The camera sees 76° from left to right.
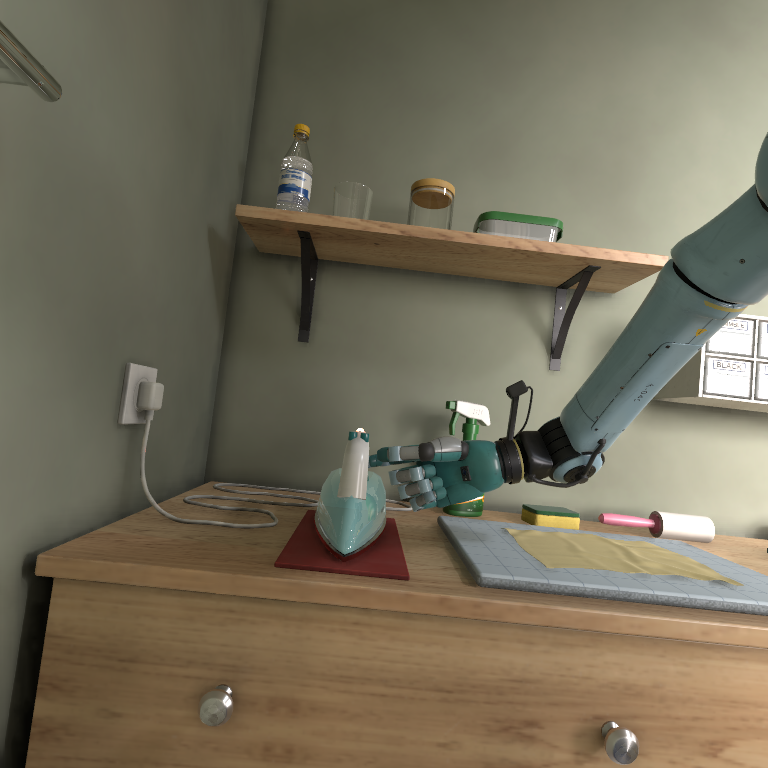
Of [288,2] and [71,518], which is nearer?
[71,518]

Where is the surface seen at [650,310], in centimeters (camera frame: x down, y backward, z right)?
(-7.6, -50.0, 27.4)

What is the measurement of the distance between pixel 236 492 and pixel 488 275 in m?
0.690

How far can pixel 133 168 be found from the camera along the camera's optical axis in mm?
625

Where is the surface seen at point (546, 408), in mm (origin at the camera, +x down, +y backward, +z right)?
(54, -1079, 360)

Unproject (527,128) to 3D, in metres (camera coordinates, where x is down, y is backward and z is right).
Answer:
(-0.587, -1.119, 0.330)

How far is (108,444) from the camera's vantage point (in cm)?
63.9

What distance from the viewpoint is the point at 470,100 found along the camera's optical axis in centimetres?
111.8

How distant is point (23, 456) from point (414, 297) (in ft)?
2.572

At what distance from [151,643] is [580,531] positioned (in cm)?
67.7

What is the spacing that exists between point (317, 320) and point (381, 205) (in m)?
0.298

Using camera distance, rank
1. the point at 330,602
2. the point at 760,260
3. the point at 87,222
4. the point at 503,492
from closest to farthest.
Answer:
1. the point at 760,260
2. the point at 330,602
3. the point at 87,222
4. the point at 503,492

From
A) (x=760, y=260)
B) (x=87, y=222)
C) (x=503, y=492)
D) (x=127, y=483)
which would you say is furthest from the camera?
(x=503, y=492)

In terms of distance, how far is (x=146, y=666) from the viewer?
502mm

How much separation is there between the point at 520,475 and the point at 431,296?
54.0 cm

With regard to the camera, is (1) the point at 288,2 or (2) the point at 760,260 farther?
(1) the point at 288,2

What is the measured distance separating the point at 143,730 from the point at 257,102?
3.811 ft

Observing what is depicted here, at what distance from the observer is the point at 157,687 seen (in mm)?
501

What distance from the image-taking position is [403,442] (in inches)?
41.88

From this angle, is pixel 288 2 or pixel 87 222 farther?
pixel 288 2

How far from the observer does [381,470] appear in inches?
41.67

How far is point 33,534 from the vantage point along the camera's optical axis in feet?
1.672

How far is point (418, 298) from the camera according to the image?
1.085 metres
